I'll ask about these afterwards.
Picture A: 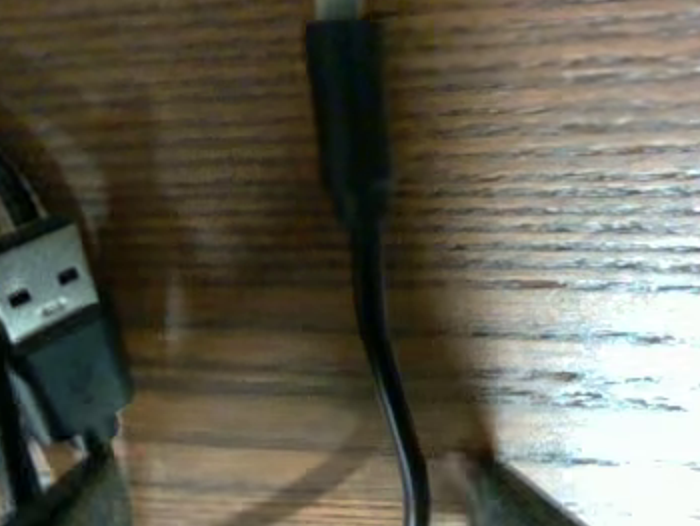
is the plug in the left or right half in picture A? left
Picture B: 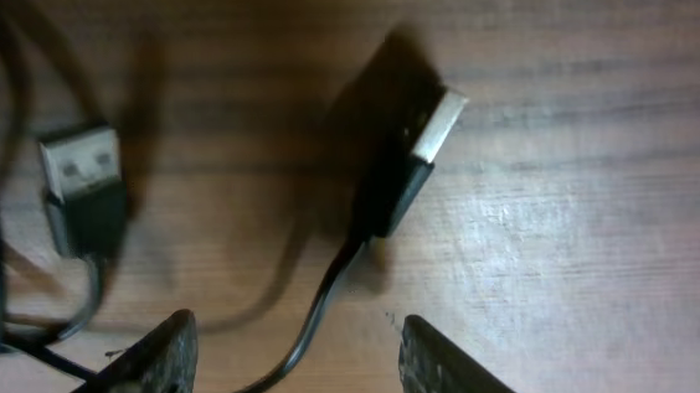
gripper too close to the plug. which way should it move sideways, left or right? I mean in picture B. right
